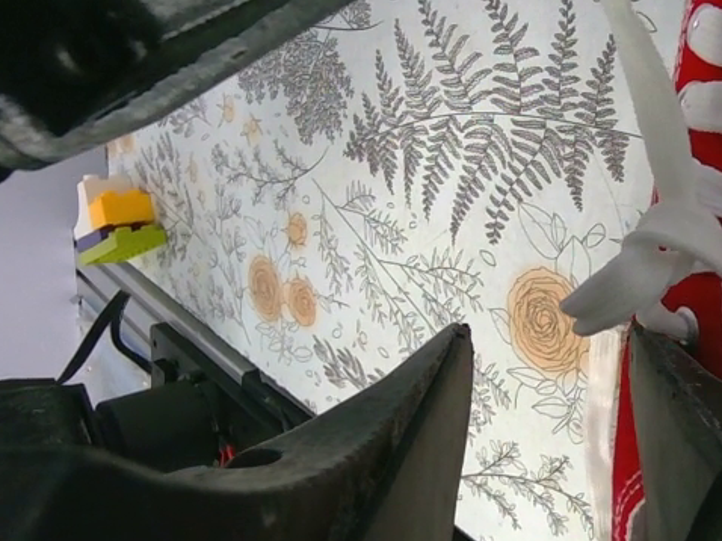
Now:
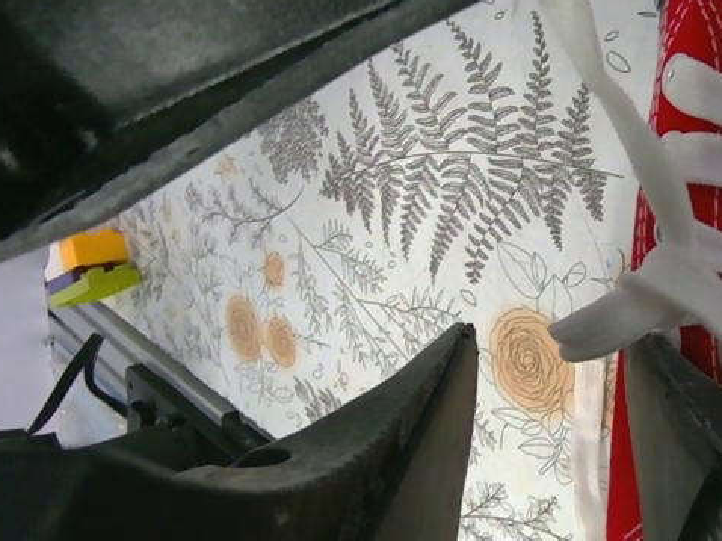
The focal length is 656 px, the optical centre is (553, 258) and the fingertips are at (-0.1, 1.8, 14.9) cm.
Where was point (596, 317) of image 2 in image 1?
[607, 284]
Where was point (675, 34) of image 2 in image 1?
out of view
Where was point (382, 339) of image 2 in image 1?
[401, 299]
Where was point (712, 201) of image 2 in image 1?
out of view
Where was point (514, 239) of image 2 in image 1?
[534, 200]
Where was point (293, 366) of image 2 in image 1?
[313, 325]
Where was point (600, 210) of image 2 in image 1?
[621, 171]
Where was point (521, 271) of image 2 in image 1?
[541, 231]
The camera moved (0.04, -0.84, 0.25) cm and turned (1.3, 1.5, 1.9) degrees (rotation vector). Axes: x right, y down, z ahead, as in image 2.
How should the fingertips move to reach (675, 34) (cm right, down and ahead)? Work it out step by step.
Match in image 1: out of view, so can't triangulate
Depth by eye ≈ 13.8 cm
Right of the camera = (x − centre x) × depth ÷ focal length = (675 − 553) × 13.8 ÷ 656 = 2.6 cm
Down from the camera = (y − centre y) × depth ÷ focal length = (34 − 258) × 13.8 ÷ 656 = -4.7 cm
From the fingertips = (right, down, depth) − fingertips = (2.6, -4.7, 13.8) − (-0.1, 1.8, 14.9) = (2.7, -6.5, -1.1) cm
Is that point where the fingertips would close? no
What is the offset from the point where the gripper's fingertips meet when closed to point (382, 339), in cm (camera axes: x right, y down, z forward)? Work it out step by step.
Match in image 1: (401, 299)
Lens distortion: small
Corrected for the turn = (401, 299) rotated by (-1.3, -1.5, -1.9) degrees = (384, 320)
Parallax in y = 320 − 339 = -19 px
Pixels from centre = 320 − 258 = 62 px
Depth = (focal length × move down − pixels from centre × move ahead) ÷ parallax = (656 × (-0.84) − 62 × 0.25) ÷ (-19) = (-551.04 − 15.5) ÷ (-19) = -566.54 ÷ (-19) = 29.8 cm
Right of the camera = (x − centre x) × depth ÷ focal length = (382 − 553) × 29.8 ÷ 656 = -7.8 cm
Down from the camera = (y − centre y) × depth ÷ focal length = (339 − 258) × 29.8 ÷ 656 = 3.7 cm
From the fingertips = (right, down, depth) − fingertips = (-7.8, 3.7, 29.8) − (-0.1, 1.8, 14.9) = (-7.7, 1.9, 14.9) cm
Is that point where the fingertips would close? no
